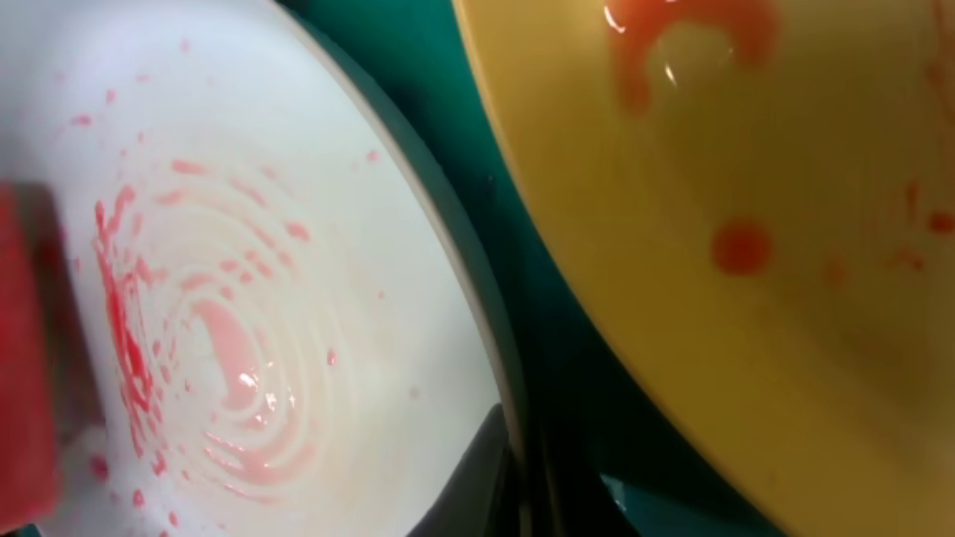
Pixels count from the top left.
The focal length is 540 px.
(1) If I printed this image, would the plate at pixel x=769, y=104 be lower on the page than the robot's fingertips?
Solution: no
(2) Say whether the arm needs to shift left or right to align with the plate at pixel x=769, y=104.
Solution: right
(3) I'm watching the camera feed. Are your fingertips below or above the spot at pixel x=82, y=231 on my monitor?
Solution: below
